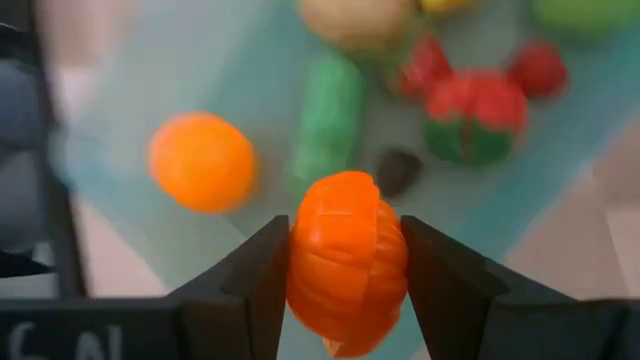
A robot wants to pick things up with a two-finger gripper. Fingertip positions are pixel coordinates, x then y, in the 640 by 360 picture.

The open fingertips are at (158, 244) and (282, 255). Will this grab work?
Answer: No

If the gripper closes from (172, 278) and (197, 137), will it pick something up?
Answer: No

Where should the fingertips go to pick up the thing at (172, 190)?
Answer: [[207, 227], [229, 104]]

